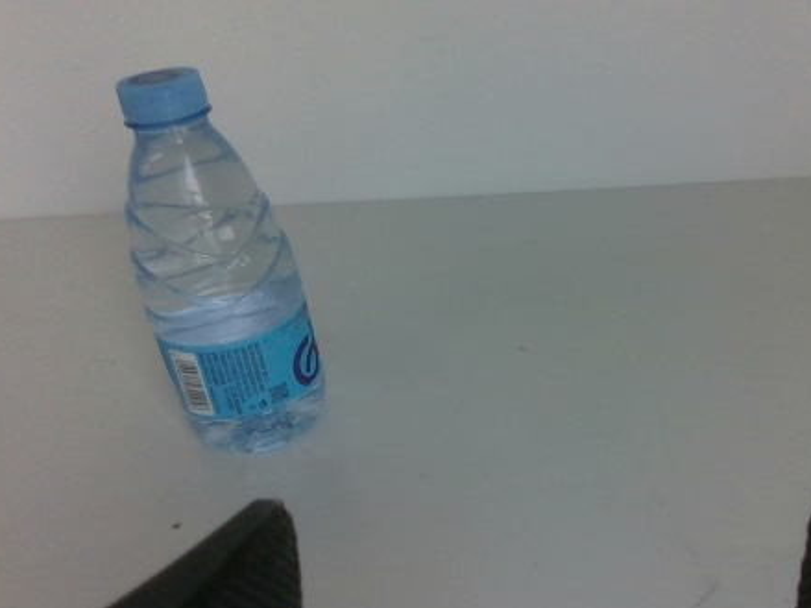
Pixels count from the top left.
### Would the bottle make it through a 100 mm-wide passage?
yes

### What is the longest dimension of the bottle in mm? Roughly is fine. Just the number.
166

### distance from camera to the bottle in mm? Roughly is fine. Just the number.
335

